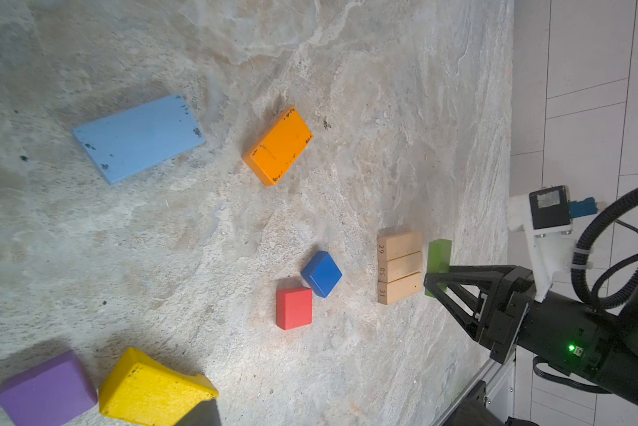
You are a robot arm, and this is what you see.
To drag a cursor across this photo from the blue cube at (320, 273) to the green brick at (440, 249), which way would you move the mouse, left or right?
right
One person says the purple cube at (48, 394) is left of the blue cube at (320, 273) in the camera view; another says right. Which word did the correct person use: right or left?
left
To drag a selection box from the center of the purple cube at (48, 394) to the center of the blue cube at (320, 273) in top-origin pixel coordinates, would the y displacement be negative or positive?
negative
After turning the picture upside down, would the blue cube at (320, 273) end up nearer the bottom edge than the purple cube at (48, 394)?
yes
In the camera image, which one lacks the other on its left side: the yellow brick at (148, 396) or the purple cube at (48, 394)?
the purple cube
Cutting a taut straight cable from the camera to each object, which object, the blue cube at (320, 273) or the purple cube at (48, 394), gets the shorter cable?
the purple cube
